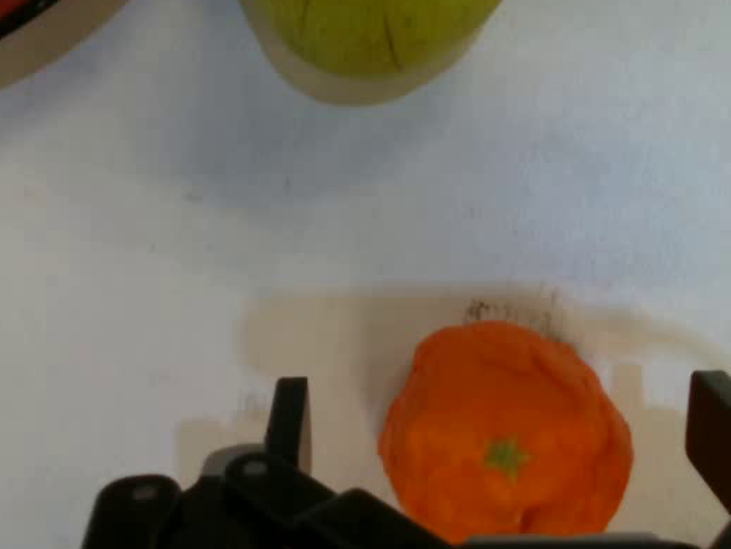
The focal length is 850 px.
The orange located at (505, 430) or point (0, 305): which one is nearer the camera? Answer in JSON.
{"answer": "orange located at (505, 430)"}
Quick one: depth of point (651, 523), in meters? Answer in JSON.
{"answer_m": 0.242}
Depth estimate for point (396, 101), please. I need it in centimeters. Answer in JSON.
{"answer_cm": 24.8}
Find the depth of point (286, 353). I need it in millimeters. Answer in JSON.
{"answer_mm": 253}
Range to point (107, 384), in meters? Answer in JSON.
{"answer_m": 0.260}
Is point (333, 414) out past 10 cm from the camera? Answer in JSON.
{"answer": true}
